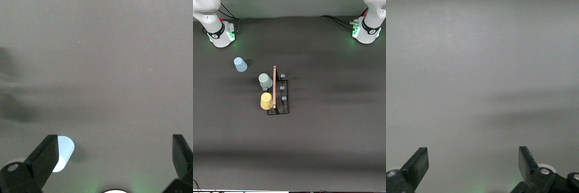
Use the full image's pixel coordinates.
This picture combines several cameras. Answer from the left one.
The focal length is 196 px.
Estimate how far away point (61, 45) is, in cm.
54.5
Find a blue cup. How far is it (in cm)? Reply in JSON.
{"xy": [62, 152], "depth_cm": 55.2}
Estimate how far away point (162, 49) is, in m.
0.566
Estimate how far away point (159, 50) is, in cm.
56.6
